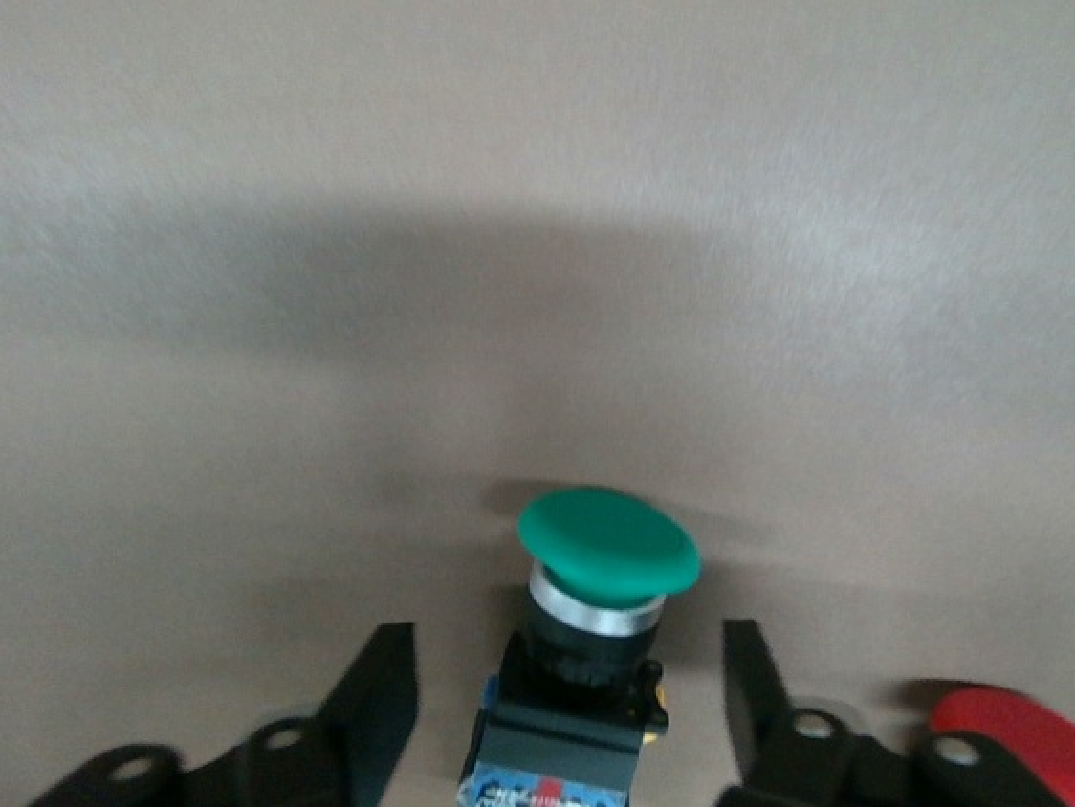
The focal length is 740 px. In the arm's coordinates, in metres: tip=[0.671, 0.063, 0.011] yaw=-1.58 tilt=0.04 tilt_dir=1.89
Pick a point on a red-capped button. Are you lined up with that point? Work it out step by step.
Red-capped button: at (1054, 746)
Going straight down, the gripper lands at: (567, 651)
Error right in the picture ≈ 0.107 m
Error up in the picture ≈ -0.021 m
Picture right, in the arm's axes = (cos(yaw), sin(yaw)) = (cos(-1.58), sin(-1.58)) = (-0.009, -1.000)
Picture up, in the arm's axes = (-sin(yaw), cos(yaw)) = (1.000, -0.009)
Move = error right × picture right + error up × picture up = 0.107 × (-0.009, -1.000) + (-0.021) × (1.000, -0.009) = (-0.022, -0.107) m
Target = tip + move = (0.671, 0.063) + (-0.022, -0.107) = (0.649, -0.044) m
Distance to move = √((-0.022)² + (-0.107)²) = 0.109 m
Lined up (within 0.02 m)? 0.109 ≥ 0.02, so no
